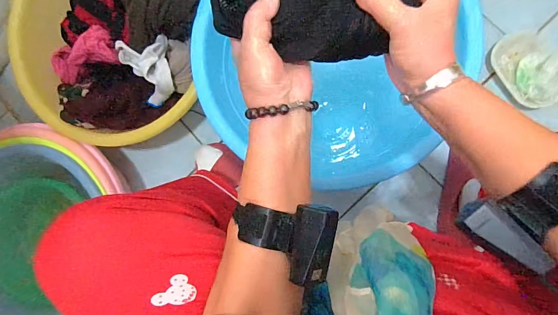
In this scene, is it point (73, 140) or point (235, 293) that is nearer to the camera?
point (235, 293)

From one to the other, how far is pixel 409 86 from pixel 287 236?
17.0cm

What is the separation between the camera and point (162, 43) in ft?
2.01

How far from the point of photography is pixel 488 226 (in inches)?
10.81

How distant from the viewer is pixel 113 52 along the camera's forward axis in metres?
0.64

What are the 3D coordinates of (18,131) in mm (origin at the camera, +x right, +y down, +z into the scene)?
(-495, -50, 656)

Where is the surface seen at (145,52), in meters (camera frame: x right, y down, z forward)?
(-0.235, -0.186, 0.608)

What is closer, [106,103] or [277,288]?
[277,288]

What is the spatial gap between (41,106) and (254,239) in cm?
60.2

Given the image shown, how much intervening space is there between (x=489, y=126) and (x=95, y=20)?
0.66 metres

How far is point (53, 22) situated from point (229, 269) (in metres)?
0.67

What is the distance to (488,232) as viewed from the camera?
10.79 inches

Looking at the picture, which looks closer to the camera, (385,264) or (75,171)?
(385,264)

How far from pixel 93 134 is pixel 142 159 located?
0.406ft

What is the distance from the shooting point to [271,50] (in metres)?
0.31

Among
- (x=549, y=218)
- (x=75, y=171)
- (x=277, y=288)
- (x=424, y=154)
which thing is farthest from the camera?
(x=75, y=171)

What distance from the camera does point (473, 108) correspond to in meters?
0.28

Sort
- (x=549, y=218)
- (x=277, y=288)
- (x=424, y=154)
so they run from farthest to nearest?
1. (x=424, y=154)
2. (x=277, y=288)
3. (x=549, y=218)

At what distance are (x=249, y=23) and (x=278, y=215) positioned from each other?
0.17m

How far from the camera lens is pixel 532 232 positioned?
0.27 metres

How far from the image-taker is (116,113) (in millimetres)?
688

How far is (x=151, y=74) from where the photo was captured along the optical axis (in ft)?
2.01

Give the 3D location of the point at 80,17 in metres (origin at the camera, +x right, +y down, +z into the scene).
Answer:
(-0.373, -0.263, 0.647)
